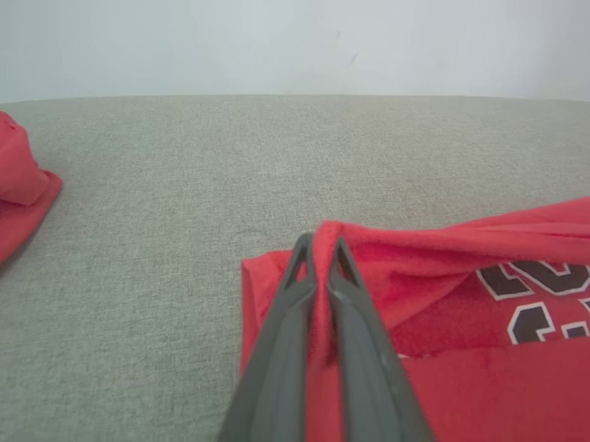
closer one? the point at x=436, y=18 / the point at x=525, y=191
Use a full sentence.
The point at x=436, y=18 and the point at x=525, y=191 differ in depth, and the closer of them is the point at x=525, y=191.

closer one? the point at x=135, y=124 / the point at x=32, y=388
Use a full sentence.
The point at x=135, y=124 and the point at x=32, y=388 differ in depth, and the closer of them is the point at x=32, y=388.

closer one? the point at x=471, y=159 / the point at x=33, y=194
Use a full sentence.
The point at x=471, y=159 and the point at x=33, y=194 differ in depth, and the closer of them is the point at x=33, y=194.

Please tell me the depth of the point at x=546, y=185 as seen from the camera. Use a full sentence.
Looking through the camera, the point at x=546, y=185 is about 9.9 inches away.

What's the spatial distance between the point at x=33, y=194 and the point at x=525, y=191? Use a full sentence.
The point at x=33, y=194 and the point at x=525, y=191 are 14.2 inches apart.

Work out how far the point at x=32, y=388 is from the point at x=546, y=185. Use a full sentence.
The vector from the point at x=32, y=388 to the point at x=546, y=185 has a length of 15.0 inches.

